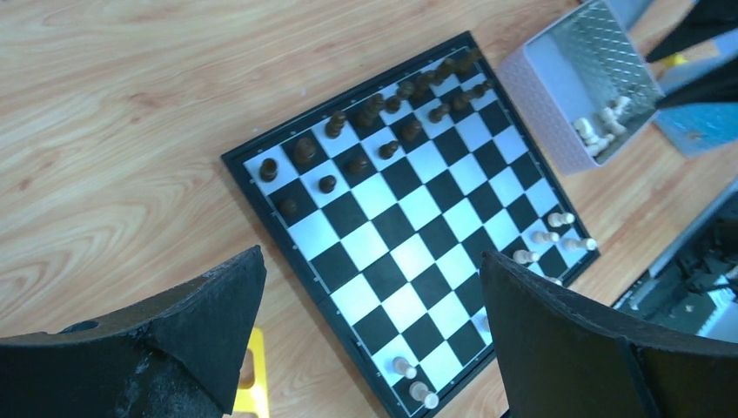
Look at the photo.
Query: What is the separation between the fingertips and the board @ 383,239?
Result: 22.2 centimetres, roughly.
